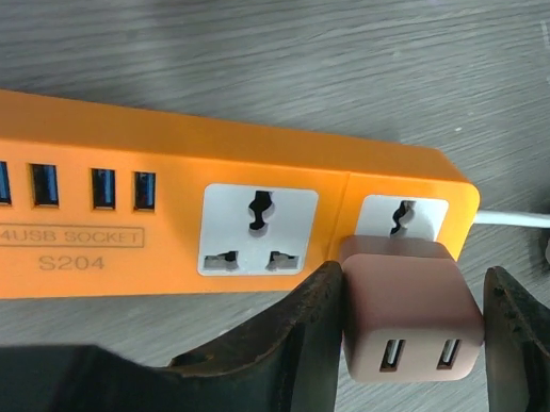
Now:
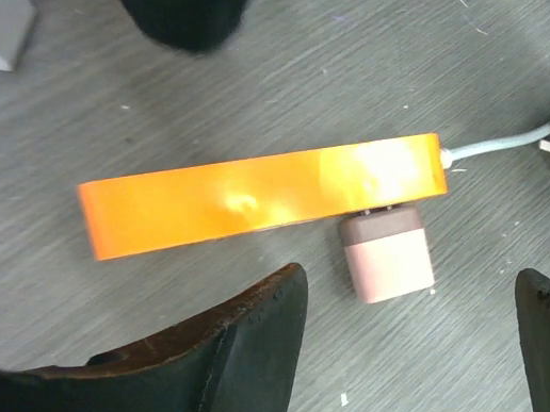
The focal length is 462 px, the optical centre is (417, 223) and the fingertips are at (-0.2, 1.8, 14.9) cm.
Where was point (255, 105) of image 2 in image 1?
[308, 59]
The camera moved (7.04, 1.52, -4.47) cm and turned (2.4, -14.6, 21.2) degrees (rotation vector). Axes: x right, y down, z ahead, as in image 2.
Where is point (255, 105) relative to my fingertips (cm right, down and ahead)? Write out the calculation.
Match in image 1: (308, 59)
Lens distortion: small
Corrected for the turn = (308, 59) rotated by (-2.4, 14.6, -21.2) degrees = (380, 113)
Shift in x = 380 - 255 = 125 px
Pixels from centre = 380 - 417 = -37 px
Depth = (focal length * move right - pixels from centre * move ahead) / shift = (462 * 7.04 - (-37) * (-4.47)) / 125 = (3252.48 - 165.39) / 125 = 3087.09 / 125 = 24.7 cm
Right of the camera = (x - centre x) * depth / focal length = (255 - 417) * 24.7 / 462 = -8.7 cm
Down from the camera = (y - centre y) * depth / focal length = (105 - 223) * 24.7 / 462 = -6.3 cm
Offset = (right, down, depth) - fingertips = (-8.7, -6.3, 24.7) - (-0.2, 1.8, 14.9) = (-8.5, -8.1, 9.8) cm
Would the fingertips close on that exact spot? no
